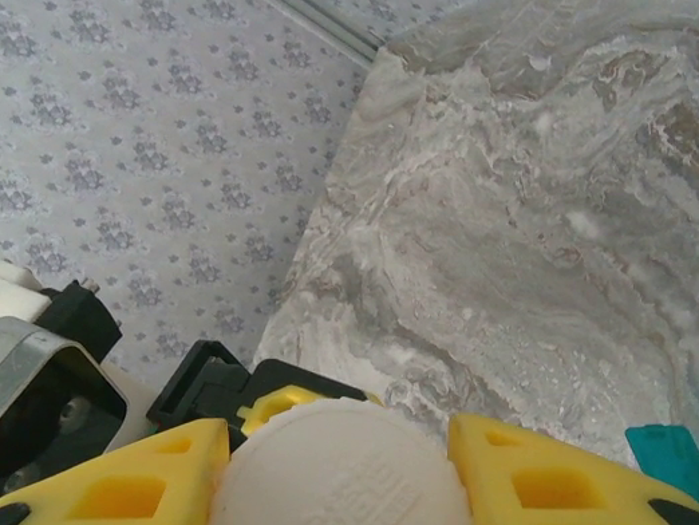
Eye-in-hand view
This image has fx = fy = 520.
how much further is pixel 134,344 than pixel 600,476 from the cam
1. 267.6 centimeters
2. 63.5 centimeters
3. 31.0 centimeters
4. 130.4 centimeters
2
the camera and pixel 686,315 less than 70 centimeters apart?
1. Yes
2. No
1
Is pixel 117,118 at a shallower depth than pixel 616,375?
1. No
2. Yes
1
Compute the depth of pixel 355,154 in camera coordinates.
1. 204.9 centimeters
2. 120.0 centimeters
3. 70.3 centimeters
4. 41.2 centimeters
3
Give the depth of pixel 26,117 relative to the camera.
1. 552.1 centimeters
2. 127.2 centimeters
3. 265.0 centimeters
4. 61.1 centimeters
4
